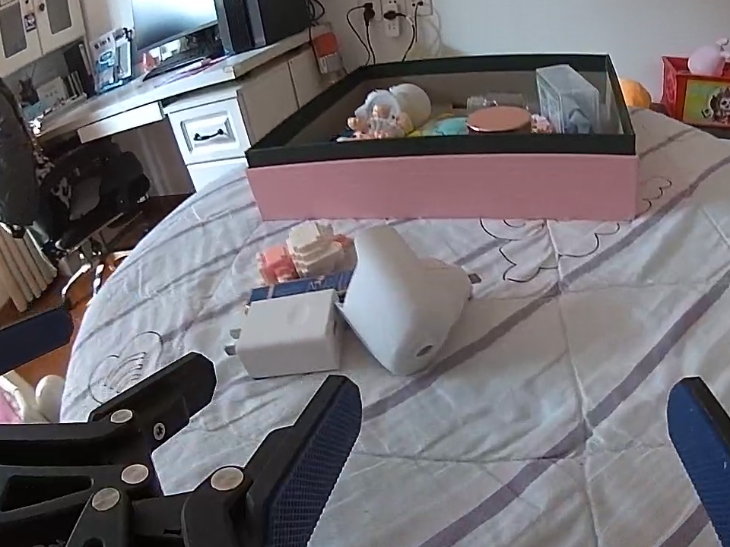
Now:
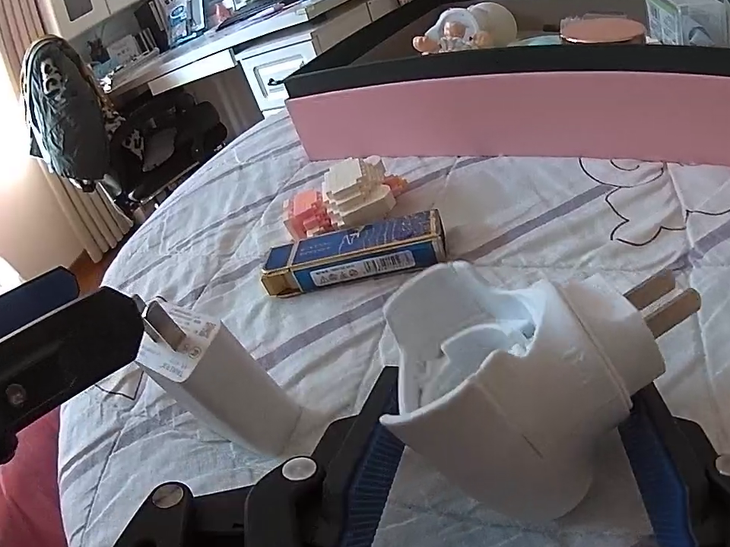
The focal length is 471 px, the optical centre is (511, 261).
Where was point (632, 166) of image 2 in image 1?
[520, 224]
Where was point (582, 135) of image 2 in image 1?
[482, 202]
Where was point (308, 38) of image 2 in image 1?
[233, 95]
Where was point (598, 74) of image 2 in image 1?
[494, 156]
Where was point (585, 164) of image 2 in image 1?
[485, 223]
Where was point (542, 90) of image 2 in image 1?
[452, 169]
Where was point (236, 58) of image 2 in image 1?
[164, 111]
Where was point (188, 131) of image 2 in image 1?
[112, 181]
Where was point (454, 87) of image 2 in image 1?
[385, 166]
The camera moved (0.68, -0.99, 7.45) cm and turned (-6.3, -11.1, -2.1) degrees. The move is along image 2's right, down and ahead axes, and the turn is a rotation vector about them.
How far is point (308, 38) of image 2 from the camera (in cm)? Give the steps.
In image 1: (233, 95)
Lens distortion: too large to triangulate
Depth ≈ 97.5 cm
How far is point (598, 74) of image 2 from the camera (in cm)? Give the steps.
In image 1: (494, 156)
Lens distortion: too large to triangulate
Depth ≈ 20.0 cm
